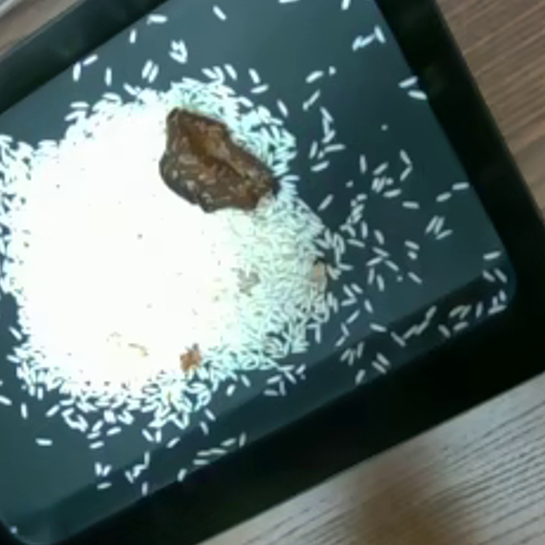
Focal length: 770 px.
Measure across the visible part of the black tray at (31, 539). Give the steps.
True size ≈ 19.8 cm
Opposite edges: (21, 47), (255, 513)
Size in the image = sqrt((255 - 21)^2 + (513 - 47)^2) = 521 px
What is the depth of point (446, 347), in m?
0.309
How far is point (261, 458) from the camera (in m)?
0.325
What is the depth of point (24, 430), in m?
0.333
